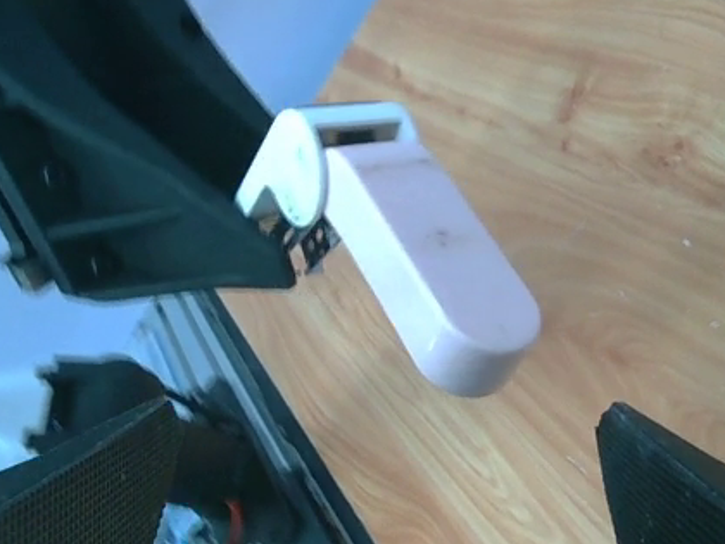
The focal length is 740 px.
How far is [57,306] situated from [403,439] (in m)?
0.477

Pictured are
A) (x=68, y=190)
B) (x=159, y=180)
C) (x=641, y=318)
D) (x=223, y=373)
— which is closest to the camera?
(x=159, y=180)

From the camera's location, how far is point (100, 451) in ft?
0.381

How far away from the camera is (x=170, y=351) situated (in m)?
0.751

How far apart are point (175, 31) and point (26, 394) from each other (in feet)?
1.046

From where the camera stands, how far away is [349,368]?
0.518 m

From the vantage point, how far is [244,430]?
0.575m

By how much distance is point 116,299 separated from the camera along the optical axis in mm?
231

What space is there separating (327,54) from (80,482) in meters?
0.719

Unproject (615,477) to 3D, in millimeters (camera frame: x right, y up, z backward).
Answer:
(47, -38, -133)

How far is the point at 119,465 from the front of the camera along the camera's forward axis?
4.81 inches

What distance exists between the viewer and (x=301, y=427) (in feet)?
1.765

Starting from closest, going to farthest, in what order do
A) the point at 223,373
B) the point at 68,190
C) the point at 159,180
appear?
the point at 159,180 → the point at 68,190 → the point at 223,373

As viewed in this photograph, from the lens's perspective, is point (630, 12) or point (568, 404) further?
point (630, 12)

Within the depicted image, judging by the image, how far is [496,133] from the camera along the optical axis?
49.9 centimetres

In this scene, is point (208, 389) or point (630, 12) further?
point (208, 389)

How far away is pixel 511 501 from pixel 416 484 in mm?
71

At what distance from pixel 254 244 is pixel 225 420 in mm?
419

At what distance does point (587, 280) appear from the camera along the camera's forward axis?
1.280 feet

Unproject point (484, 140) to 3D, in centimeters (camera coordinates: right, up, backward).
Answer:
(8.3, 8.8, -50.7)

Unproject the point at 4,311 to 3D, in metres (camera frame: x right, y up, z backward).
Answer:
(-0.354, -0.041, -0.761)

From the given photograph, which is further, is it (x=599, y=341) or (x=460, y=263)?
(x=599, y=341)

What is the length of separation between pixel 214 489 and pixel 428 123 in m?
0.311
